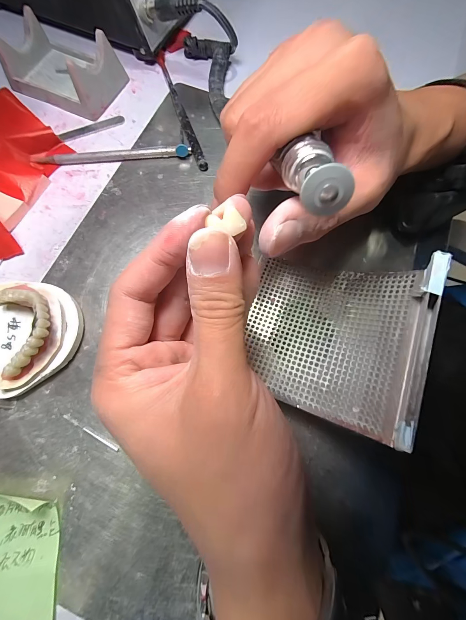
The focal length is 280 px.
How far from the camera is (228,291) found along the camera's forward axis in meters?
0.102

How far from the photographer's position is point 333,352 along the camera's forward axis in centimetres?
17.9

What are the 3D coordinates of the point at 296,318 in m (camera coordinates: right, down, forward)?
(0.044, 0.003, 0.198)

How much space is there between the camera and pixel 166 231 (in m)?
0.095

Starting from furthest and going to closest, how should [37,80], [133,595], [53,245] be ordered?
[37,80], [53,245], [133,595]

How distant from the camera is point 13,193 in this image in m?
0.217

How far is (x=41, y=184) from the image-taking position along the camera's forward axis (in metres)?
0.224

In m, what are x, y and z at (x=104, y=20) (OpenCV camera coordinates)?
(-0.127, -0.289, 0.244)

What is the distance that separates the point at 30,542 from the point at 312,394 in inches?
7.43

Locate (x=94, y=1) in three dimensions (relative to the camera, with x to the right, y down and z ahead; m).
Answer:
(-0.132, -0.296, 0.232)

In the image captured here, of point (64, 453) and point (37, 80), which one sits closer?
point (64, 453)

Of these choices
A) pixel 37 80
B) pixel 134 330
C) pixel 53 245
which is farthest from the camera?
pixel 37 80

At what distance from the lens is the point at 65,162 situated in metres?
0.232

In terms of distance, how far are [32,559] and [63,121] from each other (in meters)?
0.341

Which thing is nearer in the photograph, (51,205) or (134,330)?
(134,330)

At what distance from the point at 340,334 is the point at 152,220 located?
0.167 meters

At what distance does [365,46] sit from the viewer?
0.091 m

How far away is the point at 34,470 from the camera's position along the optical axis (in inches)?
7.19

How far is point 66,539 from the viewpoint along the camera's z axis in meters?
0.176

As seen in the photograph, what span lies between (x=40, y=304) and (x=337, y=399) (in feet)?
0.613

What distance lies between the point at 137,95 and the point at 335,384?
316 millimetres

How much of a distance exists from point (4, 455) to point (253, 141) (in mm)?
236

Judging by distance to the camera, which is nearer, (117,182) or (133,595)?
(133,595)
